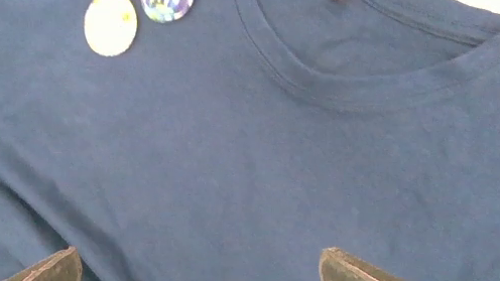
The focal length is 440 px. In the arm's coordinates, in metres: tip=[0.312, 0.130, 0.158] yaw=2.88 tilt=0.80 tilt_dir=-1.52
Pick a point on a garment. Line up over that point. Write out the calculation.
Garment: pixel (303, 122)
Where the gripper would land: (267, 203)
Gap right in the picture ~ 0.023 m
Gap up in the picture ~ 0.053 m
Picture right, in the arm's axes = (cos(yaw), sin(yaw)) = (cos(2.88), sin(2.88)) = (-0.966, 0.259)
Picture up, in the arm's axes = (-sin(yaw), cos(yaw)) = (-0.259, -0.966)
Move = gap right * picture right + gap up * picture up = 0.023 * (-0.966, 0.259) + 0.053 * (-0.259, -0.966) = (-0.036, -0.045) m
New position = tip + move = (0.312, 0.130) + (-0.036, -0.045) = (0.276, 0.085) m
Distance to move = sqrt((-0.036)**2 + (-0.045)**2) = 0.058 m
Already lined up (within 0.02 m)? 0.058 >= 0.02, so no
